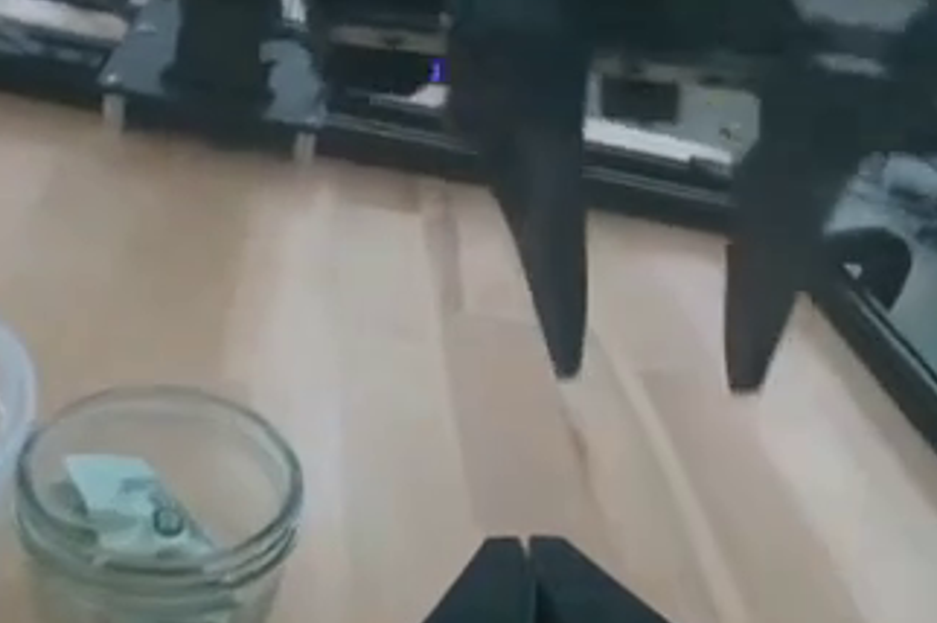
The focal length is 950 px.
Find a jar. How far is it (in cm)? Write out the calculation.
Pixel: (144, 612)
Edge pixels: (21, 538), (295, 538)
Size in the image = 295 - 21 = 274 px
True size ≈ 6.4 cm
Distance = focal length * true size / size in the image = 950 * 6.4 / 274 = 22.2 cm
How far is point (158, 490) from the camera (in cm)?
24.2
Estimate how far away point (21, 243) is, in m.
0.404
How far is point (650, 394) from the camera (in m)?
0.433
